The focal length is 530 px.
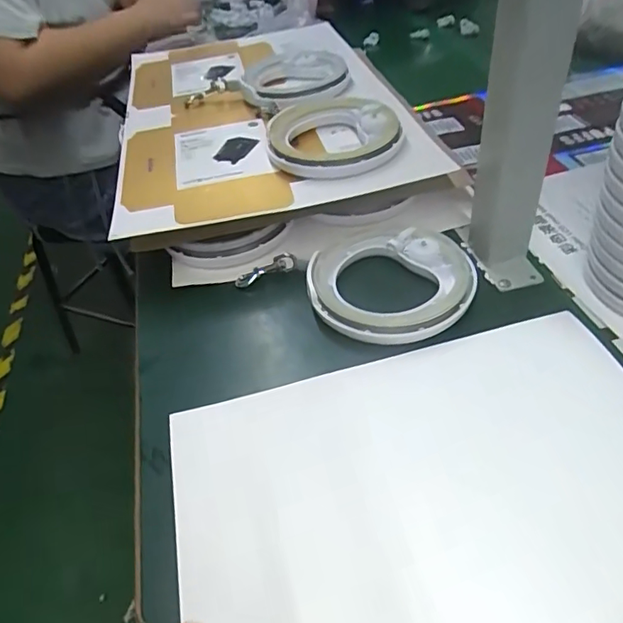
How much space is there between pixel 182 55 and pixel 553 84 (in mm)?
595

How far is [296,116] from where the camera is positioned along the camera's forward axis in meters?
0.529

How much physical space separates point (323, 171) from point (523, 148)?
172mm

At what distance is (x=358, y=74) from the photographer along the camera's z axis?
607mm

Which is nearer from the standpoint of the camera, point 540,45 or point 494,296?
point 540,45

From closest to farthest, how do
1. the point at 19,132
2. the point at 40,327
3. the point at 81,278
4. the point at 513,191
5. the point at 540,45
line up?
1. the point at 540,45
2. the point at 513,191
3. the point at 19,132
4. the point at 81,278
5. the point at 40,327

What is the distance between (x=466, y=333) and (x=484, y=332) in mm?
13

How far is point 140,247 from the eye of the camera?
47.3 cm

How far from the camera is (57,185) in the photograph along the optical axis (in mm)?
1019

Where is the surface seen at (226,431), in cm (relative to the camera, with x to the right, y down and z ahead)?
(-6.2, 8.8, 38.8)

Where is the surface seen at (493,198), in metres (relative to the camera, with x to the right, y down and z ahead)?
(0.142, -0.088, 0.413)

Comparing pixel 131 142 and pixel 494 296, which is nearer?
pixel 494 296

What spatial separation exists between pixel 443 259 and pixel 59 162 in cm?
86.0

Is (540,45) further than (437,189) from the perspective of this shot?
No

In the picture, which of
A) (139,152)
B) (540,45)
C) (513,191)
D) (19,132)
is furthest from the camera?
(19,132)

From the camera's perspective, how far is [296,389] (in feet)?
1.262

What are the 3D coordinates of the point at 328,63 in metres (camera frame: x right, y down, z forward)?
(0.021, -0.297, 0.633)

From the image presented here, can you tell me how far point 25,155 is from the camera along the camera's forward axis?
39.38 inches

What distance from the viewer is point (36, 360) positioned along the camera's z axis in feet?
5.380

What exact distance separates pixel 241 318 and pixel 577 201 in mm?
346

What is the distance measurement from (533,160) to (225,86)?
39.3 cm

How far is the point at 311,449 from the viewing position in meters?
0.403

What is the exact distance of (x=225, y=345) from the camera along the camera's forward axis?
430 millimetres
